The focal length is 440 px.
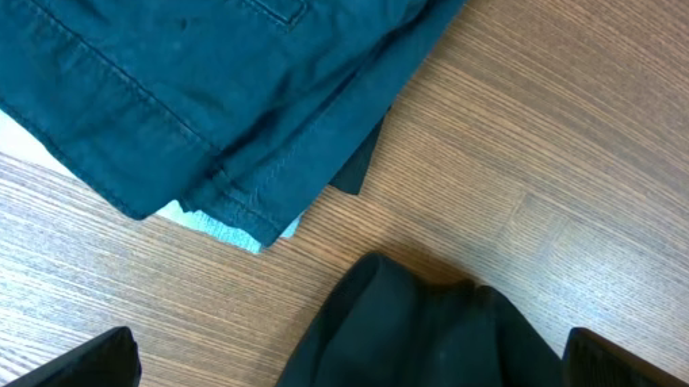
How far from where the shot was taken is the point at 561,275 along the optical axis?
290 millimetres

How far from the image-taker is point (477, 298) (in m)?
0.264

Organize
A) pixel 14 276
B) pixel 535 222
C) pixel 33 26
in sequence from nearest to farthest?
1. pixel 33 26
2. pixel 14 276
3. pixel 535 222

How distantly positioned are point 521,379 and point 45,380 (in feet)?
0.825

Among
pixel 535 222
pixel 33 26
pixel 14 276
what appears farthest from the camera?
pixel 535 222

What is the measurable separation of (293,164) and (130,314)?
0.141m

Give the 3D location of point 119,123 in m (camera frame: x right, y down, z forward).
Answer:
(-0.082, -0.025, 0.161)

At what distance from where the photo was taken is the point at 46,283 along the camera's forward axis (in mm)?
245

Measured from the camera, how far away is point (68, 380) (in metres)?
0.073

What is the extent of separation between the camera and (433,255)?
10.80 inches

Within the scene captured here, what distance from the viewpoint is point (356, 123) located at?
204mm

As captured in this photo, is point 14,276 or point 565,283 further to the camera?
point 565,283

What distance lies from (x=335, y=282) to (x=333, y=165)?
90 mm

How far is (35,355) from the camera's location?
0.824 feet

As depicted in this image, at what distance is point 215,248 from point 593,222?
24.2cm

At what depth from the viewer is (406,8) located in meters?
0.174

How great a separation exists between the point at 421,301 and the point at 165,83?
7.00 inches

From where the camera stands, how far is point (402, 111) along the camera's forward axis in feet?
0.838

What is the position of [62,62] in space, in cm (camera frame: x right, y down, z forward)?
(-10.2, -4.7, 16.0)

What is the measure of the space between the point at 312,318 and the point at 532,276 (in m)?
0.147

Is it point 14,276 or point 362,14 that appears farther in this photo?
point 14,276

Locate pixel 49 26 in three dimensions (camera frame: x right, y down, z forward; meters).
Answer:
(-0.106, -0.060, 0.159)

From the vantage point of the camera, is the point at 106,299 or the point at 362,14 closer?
the point at 362,14
